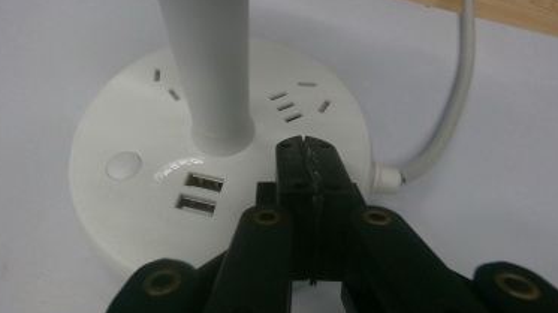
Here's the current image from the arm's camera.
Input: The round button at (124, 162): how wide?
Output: approximately 1.1 cm
